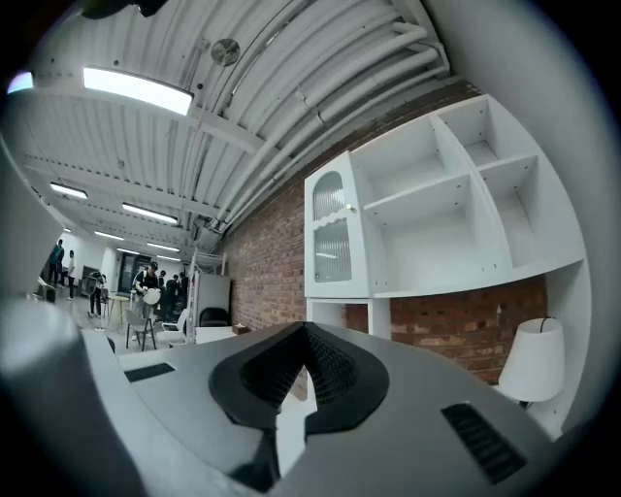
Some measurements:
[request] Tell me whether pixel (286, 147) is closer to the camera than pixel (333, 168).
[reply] No
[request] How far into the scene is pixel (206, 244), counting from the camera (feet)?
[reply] Approximately 11.9 ft
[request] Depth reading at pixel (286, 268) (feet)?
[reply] Approximately 4.2 ft
